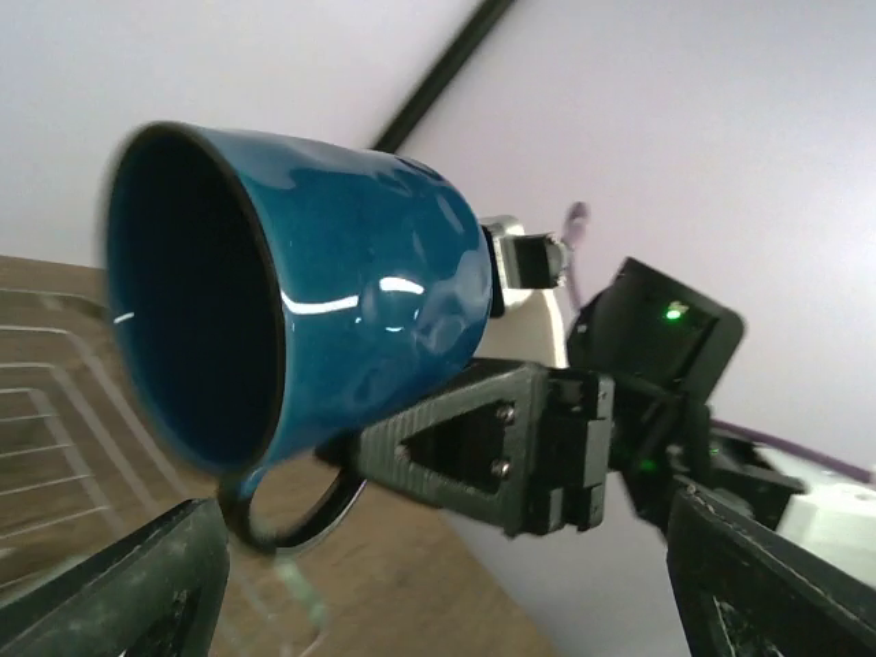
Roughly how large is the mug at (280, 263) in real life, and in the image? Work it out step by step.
Physical size: about 10.3 cm
Opposite edges: (121, 352), (439, 175)
Apparent size = sqrt((439 - 121)^2 + (352 - 175)^2) = 364 px
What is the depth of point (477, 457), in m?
0.209
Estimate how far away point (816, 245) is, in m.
0.636
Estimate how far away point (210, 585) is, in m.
0.088
